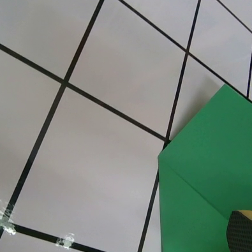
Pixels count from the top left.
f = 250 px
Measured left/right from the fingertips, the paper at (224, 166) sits 9.6 cm right.
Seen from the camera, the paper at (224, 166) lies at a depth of 21.2 cm.
